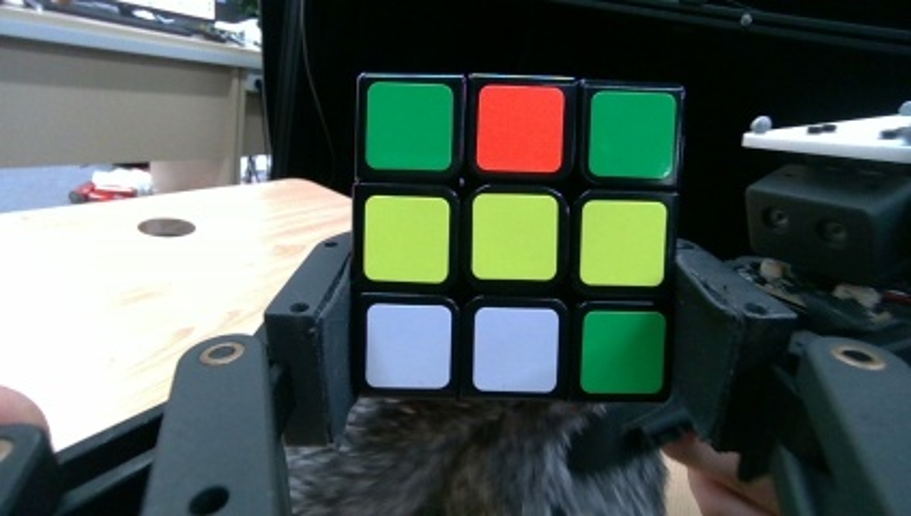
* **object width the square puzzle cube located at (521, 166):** 6.0 cm
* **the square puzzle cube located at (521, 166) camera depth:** 8.6 cm
